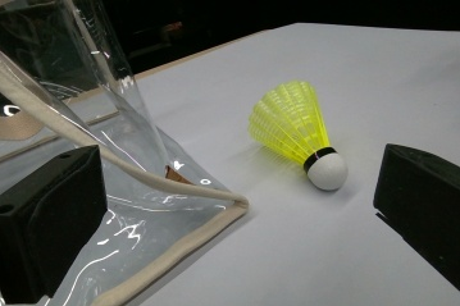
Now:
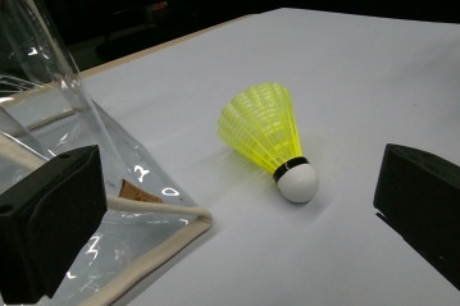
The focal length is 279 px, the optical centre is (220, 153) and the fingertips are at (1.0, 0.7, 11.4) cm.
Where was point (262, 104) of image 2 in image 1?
[291, 100]
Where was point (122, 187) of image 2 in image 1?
[167, 172]
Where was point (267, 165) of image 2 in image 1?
[297, 156]
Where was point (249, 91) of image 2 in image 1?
[278, 89]
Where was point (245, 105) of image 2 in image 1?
[275, 101]
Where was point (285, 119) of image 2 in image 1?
[313, 114]
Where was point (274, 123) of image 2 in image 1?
[303, 117]
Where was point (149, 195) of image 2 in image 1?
[189, 182]
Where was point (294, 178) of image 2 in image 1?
[324, 165]
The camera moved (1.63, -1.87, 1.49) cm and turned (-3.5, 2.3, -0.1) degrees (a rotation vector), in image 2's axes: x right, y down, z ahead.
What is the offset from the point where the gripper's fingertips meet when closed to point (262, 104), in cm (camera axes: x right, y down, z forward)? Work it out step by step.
Match in image 1: (291, 100)
Lens distortion: small
Corrected for the turn = (291, 100) rotated by (3.5, -2.3, 0.1) degrees = (280, 83)
Shift in y = 83 − 104 = -21 px
Pixels from centre = 83 − 153 = -70 px
Depth = (focal length × move down − pixels from centre × move ahead) ÷ shift = (279 × (-1.87) − (-70) × 1.49) ÷ (-21) = (-521.73 − (-104.3)) ÷ (-21) = -417.43 ÷ (-21) = 19.9 cm
Right of the camera = (x − centre x) × depth ÷ focal length = (262 − 220) × 19.9 ÷ 279 = 3.0 cm
Down from the camera = (y − centre y) × depth ÷ focal length = (104 − 153) × 19.9 ÷ 279 = -3.5 cm
Offset = (right, down, depth) − fingertips = (3.0, -3.5, 19.9) − (1.0, 0.7, 11.4) = (2.0, -4.2, 8.5) cm
Between the fingers? no
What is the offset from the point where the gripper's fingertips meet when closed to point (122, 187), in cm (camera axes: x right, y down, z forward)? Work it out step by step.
Match in image 1: (167, 172)
Lens distortion: small
Corrected for the turn = (167, 172) rotated by (3.5, -2.3, 0.1) degrees = (155, 155)
Shift in x = 155 − 122 = 33 px
Pixels from centre = 155 − 220 = -65 px
Depth = (focal length × move right − pixels from centre × move ahead) ÷ shift = (279 × 1.63 − (-65) × 1.49) ÷ 33 = (454.77 − (-96.85)) ÷ 33 = 551.62 ÷ 33 = 16.7 cm
Right of the camera = (x − centre x) × depth ÷ focal length = (122 − 220) × 16.7 ÷ 279 = -5.9 cm
Down from the camera = (y − centre y) × depth ÷ focal length = (187 − 153) × 16.7 ÷ 279 = 2.0 cm
Offset = (right, down, depth) − fingertips = (-5.9, 2.0, 16.7) − (1.0, 0.7, 11.4) = (-6.9, 1.3, 5.3) cm
Between the fingers? no
